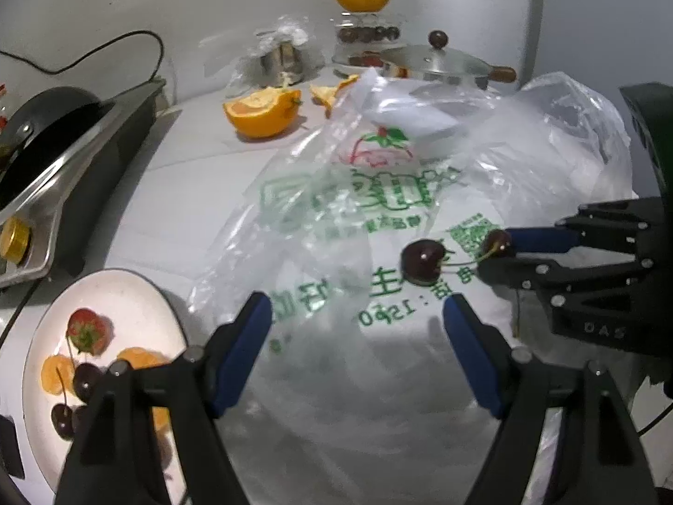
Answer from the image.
1. Assess: is the dark cherry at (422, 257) narrow enough for a finger spread of 60 millimetres? True or false?
true
2. For a robot that picked up the white plate at (142, 315), which way would it carry it to reach the dark cherry, left or right in the frame?
right
